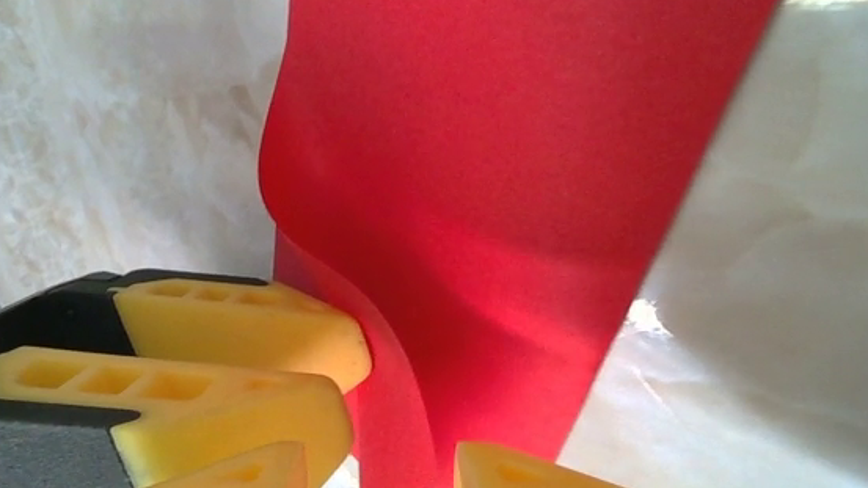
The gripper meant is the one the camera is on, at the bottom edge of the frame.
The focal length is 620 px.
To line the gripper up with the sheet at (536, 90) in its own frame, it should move 0.025 m to the right and 0.050 m up.
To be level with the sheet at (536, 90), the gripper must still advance 0.033 m.
